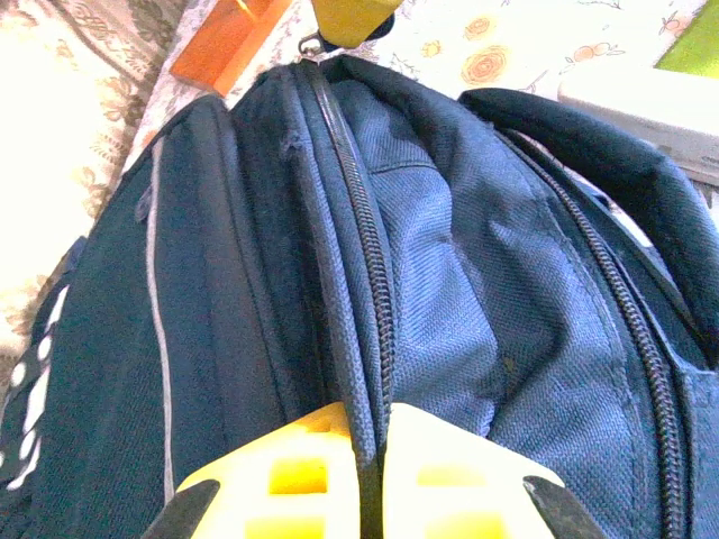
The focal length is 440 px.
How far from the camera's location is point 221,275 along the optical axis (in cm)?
13.7

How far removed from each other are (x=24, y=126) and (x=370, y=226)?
1.806 feet

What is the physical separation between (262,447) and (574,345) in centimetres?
7.3

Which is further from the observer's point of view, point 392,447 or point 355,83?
point 355,83

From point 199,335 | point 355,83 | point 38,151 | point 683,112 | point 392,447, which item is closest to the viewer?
point 392,447

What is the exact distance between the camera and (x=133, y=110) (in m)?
0.58

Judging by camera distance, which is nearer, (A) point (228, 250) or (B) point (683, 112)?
(A) point (228, 250)

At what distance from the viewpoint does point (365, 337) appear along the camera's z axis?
0.09 metres

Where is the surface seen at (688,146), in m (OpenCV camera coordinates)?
(0.149, -0.057, 0.199)

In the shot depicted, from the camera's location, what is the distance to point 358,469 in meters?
0.07

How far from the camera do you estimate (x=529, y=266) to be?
0.372 ft

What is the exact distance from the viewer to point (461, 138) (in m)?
0.13

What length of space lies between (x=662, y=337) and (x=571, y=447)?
3.5cm

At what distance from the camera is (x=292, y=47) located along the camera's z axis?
44.7 centimetres

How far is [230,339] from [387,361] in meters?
0.06

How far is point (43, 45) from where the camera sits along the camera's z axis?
1.632 ft

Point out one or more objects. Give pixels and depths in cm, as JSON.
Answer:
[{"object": "student bag", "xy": [473, 293], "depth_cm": 11.7}]

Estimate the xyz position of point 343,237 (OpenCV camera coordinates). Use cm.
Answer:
(-0.4, -0.7, 9.7)
